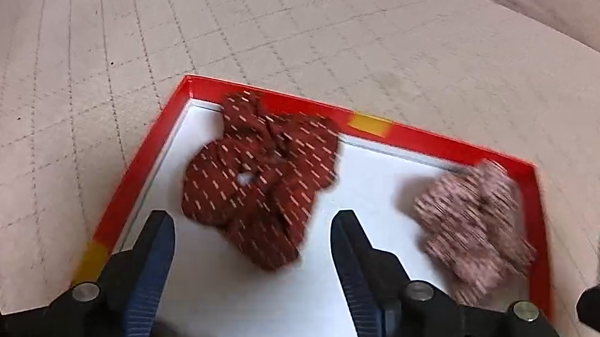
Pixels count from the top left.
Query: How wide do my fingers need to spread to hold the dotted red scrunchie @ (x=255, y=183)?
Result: ~6.6 cm.
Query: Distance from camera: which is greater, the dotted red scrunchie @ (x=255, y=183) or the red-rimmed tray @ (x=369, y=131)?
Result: The red-rimmed tray.
